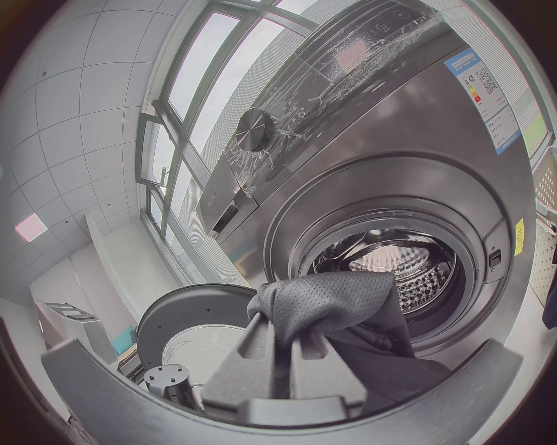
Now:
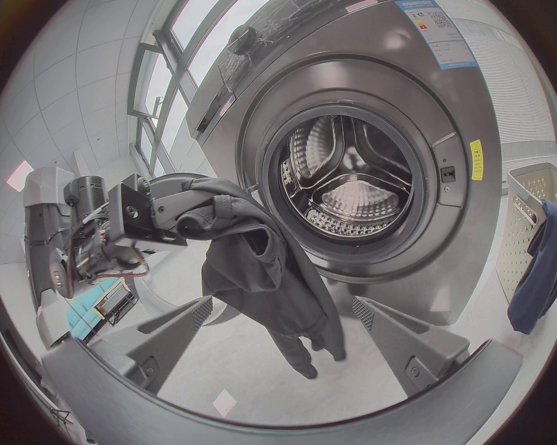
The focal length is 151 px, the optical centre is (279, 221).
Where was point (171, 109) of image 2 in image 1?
[177, 179]
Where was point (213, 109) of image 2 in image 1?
[230, 212]
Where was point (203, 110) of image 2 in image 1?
[219, 212]
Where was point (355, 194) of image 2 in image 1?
[385, 258]
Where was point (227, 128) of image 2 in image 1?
[249, 234]
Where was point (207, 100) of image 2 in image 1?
[221, 202]
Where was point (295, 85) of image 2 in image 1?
[335, 193]
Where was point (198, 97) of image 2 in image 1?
[209, 194]
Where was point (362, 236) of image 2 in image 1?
[407, 315]
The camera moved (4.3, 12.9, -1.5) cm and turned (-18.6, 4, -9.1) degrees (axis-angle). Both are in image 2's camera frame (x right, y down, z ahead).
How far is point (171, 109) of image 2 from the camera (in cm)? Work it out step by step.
In image 1: (177, 179)
Lens distortion: too large to triangulate
Estimated depth ≈ 145.6 cm
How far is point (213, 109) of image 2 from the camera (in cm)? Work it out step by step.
In image 1: (230, 212)
Lens distortion: too large to triangulate
Estimated depth ≈ 27.0 cm
